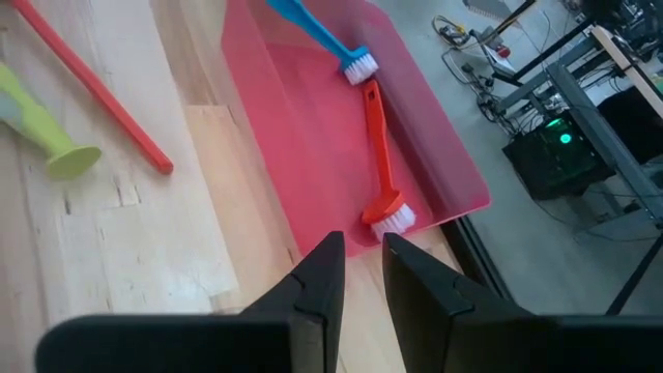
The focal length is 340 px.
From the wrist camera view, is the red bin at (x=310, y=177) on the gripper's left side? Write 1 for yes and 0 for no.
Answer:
1
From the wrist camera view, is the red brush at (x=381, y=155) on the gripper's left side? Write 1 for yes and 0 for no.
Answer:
0
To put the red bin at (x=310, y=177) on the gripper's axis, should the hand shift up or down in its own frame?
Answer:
down
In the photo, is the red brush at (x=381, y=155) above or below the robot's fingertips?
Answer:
above
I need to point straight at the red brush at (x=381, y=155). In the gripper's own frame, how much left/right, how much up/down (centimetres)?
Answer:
right by 4.2 centimetres and down by 3.9 centimetres
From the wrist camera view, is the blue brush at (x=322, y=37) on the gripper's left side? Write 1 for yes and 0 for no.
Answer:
1
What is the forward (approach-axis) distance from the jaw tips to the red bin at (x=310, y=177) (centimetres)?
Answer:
12.8 centimetres
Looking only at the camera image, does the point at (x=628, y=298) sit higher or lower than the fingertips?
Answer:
lower
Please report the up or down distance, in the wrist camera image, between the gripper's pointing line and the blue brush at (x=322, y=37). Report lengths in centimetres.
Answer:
up by 7.8 centimetres
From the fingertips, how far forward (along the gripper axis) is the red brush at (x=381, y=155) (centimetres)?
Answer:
25.2 centimetres
